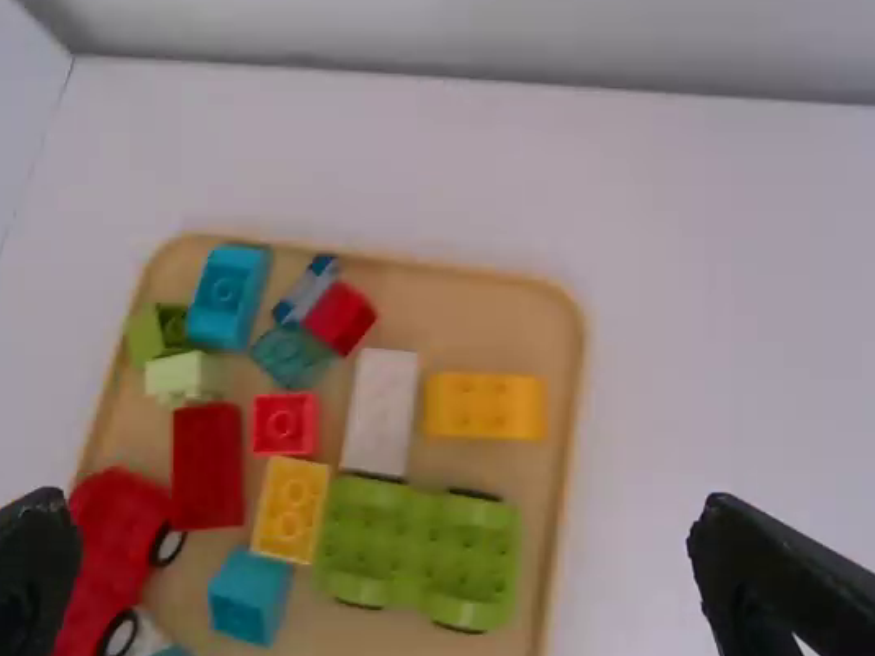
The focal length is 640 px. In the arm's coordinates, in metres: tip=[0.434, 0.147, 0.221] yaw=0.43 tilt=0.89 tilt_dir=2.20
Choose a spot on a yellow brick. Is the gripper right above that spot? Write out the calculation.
Yellow brick: pixel (484, 406)
Going straight down, the gripper lands at: (498, 559)
Gap right in the image ~ -0.001 m
Gap up in the image ~ 0.071 m
Image right, in the arm's axes = (cos(yaw), sin(yaw)) = (cos(0.43), sin(0.43)) = (0.909, 0.417)
Image up, in the arm's axes = (-sin(yaw), cos(yaw)) = (-0.417, 0.909)
Move = gap right * image right + gap up * image up = -0.001 * (0.909, 0.417) + 0.071 * (-0.417, 0.909) = (-0.031, 0.064) m
Goal = tip + move = (0.434, 0.147) + (-0.031, 0.064) = (0.403, 0.211) m
Length of the move = sqrt((-0.031)**2 + 0.064**2) = 0.071 m
Lined up (within 0.02 m)? 0.071 >= 0.02, so no
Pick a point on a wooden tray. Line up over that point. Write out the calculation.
Wooden tray: pixel (555, 390)
Going straight down, the gripper lands at: (498, 559)
Gap right in the image ~ 0.034 m
Gap up in the image ~ 0.082 m
Image right, in the arm's axes = (cos(yaw), sin(yaw)) = (cos(0.43), sin(0.43)) = (0.909, 0.417)
Image up, in the arm's axes = (-sin(yaw), cos(yaw)) = (-0.417, 0.909)
Move = gap right * image right + gap up * image up = 0.034 * (0.909, 0.417) + 0.082 * (-0.417, 0.909) = (-0.003, 0.089) m
Goal = tip + move = (0.434, 0.147) + (-0.003, 0.089) = (0.431, 0.236) m
Length of the move = sqrt((-0.003)**2 + 0.089**2) = 0.089 m
Lined up before moving (within 0.02 m)? 0.089 >= 0.02, so no
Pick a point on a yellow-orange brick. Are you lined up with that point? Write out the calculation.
Yellow-orange brick: pixel (291, 509)
Going straight down, the gripper lands at: (498, 559)
Gap right in the image ~ -0.101 m
Gap up in the image ~ 0.024 m
Image right, in the arm's axes = (cos(yaw), sin(yaw)) = (cos(0.43), sin(0.43)) = (0.909, 0.417)
Image up, in the arm's axes = (-sin(yaw), cos(yaw)) = (-0.417, 0.909)
Move = gap right * image right + gap up * image up = -0.101 * (0.909, 0.417) + 0.024 * (-0.417, 0.909) = (-0.102, -0.020) m
Goal = tip + move = (0.434, 0.147) + (-0.102, -0.020) = (0.332, 0.127) m
Length of the move = sqrt((-0.102)**2 + (-0.020)**2) = 0.104 m
Lined up (within 0.02 m)? 0.104 >= 0.02, so no
